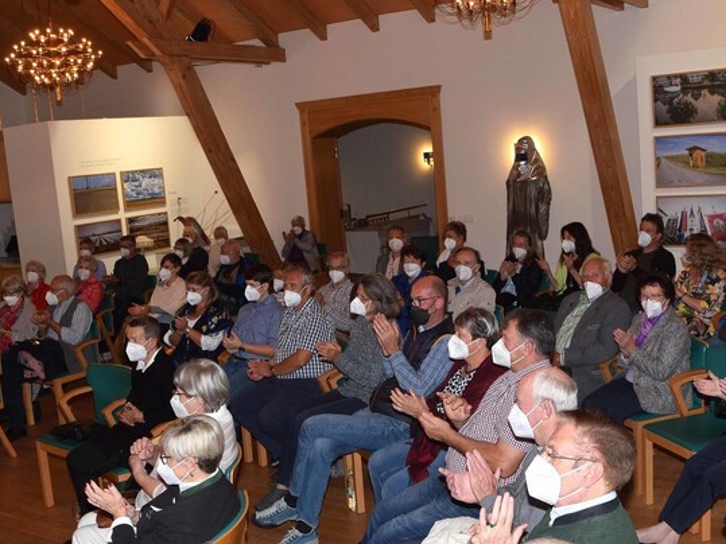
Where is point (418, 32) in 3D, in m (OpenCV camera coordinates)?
(0.73, -3.17, 12.36)

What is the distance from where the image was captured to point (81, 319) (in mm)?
8045

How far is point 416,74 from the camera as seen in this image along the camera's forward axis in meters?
12.6

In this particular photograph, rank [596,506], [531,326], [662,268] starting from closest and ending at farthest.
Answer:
[596,506]
[531,326]
[662,268]

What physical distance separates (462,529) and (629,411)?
197 centimetres

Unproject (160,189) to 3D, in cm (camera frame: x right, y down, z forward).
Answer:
(-312, -128, 1454)

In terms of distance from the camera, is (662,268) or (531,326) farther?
(662,268)

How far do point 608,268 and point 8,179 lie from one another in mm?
10586

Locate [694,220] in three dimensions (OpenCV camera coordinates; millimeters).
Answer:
(3593, -562, 10044)

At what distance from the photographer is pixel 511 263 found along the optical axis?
879 cm

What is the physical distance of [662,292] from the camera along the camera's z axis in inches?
214

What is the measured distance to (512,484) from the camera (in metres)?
3.87

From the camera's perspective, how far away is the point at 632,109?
1062 centimetres

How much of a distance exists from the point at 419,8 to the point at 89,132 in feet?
16.7

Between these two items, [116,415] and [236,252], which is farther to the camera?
[236,252]

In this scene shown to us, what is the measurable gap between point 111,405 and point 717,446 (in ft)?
11.9

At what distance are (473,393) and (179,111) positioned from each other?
11620mm

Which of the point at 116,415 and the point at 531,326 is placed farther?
the point at 116,415

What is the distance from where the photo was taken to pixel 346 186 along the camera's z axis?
17605 mm

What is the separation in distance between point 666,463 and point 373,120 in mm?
8254

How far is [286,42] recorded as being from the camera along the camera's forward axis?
13770 millimetres

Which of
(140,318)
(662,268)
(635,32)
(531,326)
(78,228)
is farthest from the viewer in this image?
(78,228)

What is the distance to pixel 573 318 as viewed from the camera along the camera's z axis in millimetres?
6326
